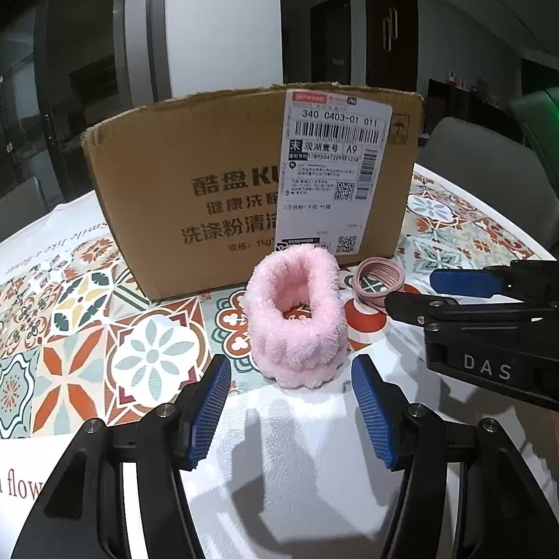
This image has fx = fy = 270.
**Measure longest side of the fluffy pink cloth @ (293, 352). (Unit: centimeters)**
8.3 cm

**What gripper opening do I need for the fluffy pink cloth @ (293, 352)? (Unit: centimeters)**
5.0 cm

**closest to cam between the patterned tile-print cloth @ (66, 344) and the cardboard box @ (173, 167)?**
the cardboard box

